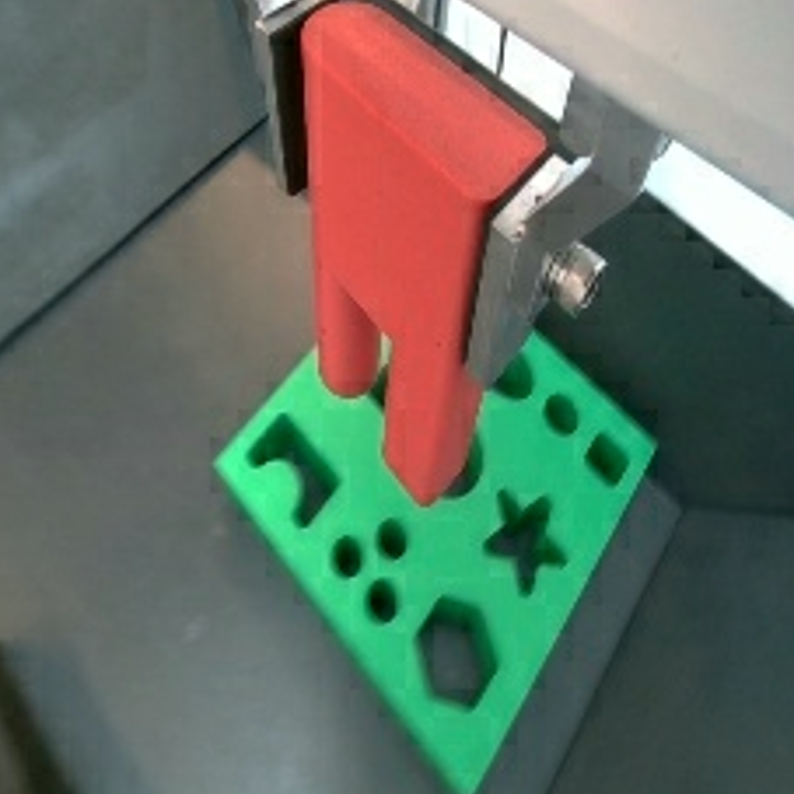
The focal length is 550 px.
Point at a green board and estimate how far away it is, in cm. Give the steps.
Location: (452, 610)
Endpoints: (337, 628), (586, 378)
Size in pixels = sqrt((586 - 337)^2 + (628 - 378)^2) = 353 px
Physical size: about 23.3 cm
Depth = focal length * physical size / size in pixels = 550 * 23.3 / 353 = 36.3 cm
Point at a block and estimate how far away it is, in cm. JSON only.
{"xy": [410, 159], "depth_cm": 11.4}
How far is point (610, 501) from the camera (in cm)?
38.2
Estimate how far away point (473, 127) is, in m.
0.113
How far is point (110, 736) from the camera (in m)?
0.363
